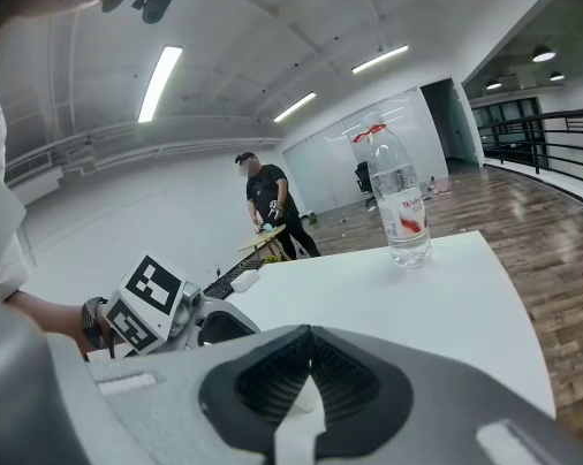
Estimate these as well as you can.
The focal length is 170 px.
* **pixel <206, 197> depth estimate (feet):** 12.0
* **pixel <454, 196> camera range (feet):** 6.9
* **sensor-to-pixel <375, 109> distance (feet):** 12.0
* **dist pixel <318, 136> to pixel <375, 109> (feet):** 5.6
